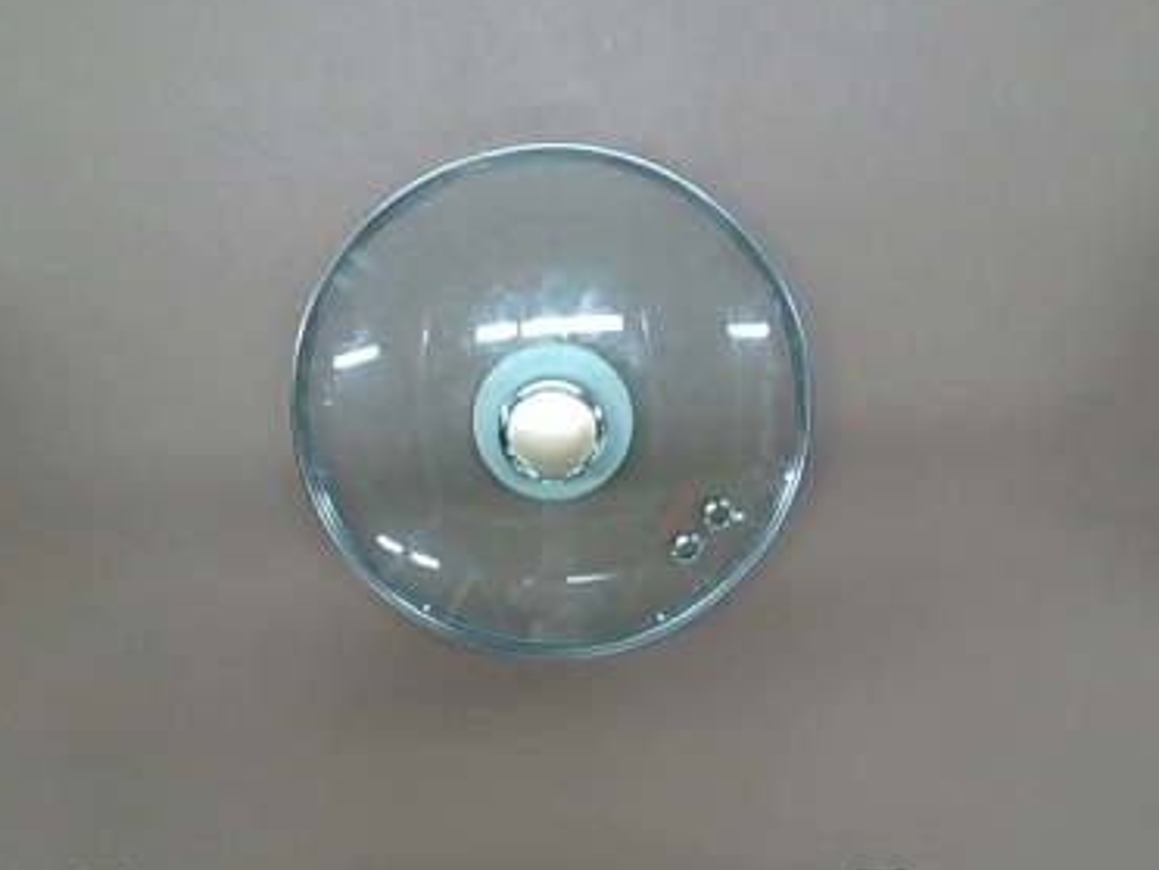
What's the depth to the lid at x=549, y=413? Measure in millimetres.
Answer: Around 540 mm
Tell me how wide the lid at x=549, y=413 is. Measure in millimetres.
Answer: Around 241 mm
